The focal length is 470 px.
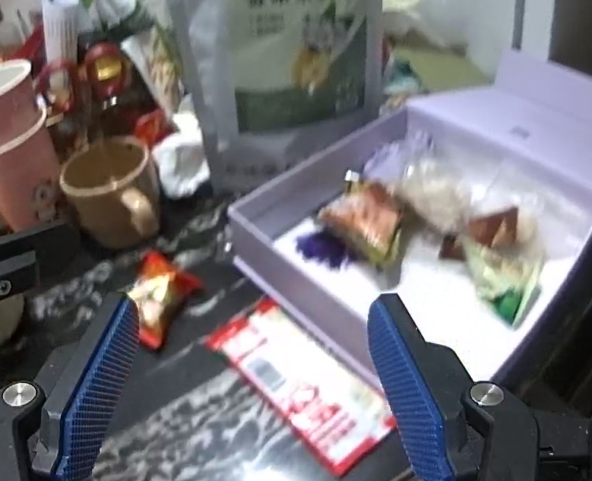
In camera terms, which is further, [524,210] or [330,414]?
[524,210]

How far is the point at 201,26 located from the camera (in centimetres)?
33.9

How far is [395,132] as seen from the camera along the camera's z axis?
444mm

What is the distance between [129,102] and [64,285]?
0.200 meters

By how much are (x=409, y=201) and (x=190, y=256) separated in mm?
191

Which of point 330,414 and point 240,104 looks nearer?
point 330,414

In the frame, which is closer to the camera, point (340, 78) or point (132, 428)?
point (132, 428)

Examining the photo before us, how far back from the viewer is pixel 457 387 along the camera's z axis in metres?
0.088

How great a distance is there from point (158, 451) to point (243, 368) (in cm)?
8.1

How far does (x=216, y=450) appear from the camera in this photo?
10.79 inches

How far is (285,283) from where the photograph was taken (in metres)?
0.332

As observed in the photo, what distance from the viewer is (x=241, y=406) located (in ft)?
0.976

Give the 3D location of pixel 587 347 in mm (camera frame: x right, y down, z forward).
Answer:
(528, 210, 719)

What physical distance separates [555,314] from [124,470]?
325mm

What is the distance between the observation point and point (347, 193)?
15.66 inches

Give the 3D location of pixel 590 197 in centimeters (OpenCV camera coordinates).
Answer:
(24.3, -2.7, 33.0)

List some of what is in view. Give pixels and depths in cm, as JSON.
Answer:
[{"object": "flat red-and-white sachet", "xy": [305, 387], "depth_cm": 29.4}]

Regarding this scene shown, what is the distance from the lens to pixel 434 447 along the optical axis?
0.076m
